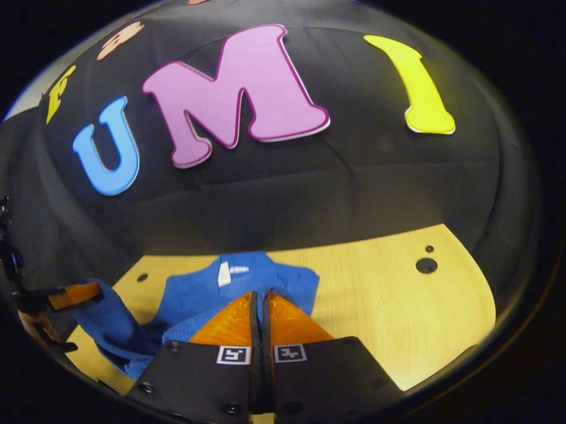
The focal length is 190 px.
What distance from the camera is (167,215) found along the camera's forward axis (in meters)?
0.47

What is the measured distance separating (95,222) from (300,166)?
0.81 meters

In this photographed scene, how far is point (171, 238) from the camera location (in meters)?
0.52

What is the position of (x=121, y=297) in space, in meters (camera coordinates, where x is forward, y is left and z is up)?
(0.382, 0.517, -0.321)

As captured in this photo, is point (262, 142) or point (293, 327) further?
point (262, 142)

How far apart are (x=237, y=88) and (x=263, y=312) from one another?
1.220 ft

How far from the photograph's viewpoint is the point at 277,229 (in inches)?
18.51

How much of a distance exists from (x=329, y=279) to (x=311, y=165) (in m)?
0.28

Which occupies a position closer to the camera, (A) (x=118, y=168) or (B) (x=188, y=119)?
(B) (x=188, y=119)

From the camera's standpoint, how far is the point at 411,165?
33.0cm

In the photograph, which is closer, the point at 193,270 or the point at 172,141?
the point at 172,141

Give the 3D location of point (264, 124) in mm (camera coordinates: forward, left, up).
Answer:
(310, 29, 182)

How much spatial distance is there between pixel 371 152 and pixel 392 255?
0.27 metres

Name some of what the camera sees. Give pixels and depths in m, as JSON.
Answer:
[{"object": "desk", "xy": [397, 306], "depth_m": 0.260}, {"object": "shirt", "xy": [196, 288], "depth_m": 0.403}]

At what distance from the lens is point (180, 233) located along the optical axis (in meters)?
0.50

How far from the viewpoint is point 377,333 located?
0.22 metres

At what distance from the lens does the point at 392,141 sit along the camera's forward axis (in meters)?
0.31

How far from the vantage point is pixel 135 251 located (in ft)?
1.96
